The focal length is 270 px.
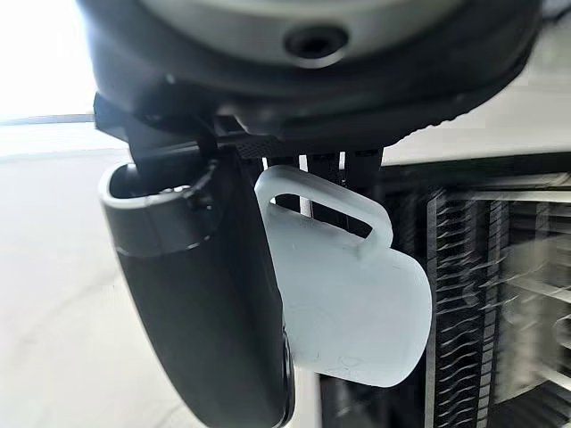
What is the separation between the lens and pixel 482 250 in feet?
1.340

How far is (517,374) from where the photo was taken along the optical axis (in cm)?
47.1

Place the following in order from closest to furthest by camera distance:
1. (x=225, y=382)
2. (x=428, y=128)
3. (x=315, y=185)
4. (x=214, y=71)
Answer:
(x=214, y=71)
(x=225, y=382)
(x=315, y=185)
(x=428, y=128)

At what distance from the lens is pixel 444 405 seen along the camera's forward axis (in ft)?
1.417

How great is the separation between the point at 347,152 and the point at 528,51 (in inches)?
2.77

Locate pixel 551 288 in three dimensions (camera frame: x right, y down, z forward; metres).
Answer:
(0.463, 0.113, 0.464)

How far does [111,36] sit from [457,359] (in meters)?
0.546

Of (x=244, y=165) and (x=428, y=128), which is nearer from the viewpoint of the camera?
(x=244, y=165)

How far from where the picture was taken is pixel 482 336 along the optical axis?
1.430 feet

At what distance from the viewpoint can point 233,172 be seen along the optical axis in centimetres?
6.2

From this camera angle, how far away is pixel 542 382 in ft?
1.607

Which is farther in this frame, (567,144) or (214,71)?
(567,144)

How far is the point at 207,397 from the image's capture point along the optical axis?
0.230 feet

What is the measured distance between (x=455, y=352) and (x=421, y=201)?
253mm

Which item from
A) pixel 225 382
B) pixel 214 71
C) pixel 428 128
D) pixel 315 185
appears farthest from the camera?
pixel 428 128

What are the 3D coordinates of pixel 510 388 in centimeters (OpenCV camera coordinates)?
(39.8, 29.2, 47.1)

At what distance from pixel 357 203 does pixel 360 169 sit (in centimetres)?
3.4

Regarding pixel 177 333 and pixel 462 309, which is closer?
pixel 177 333

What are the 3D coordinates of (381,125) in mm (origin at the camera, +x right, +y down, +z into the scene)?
(22, -22, 61)

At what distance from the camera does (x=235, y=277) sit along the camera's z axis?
2.43 inches

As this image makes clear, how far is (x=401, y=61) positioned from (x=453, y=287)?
44.4 centimetres

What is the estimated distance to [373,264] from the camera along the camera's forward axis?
12.5 centimetres

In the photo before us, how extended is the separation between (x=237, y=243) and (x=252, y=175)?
60mm
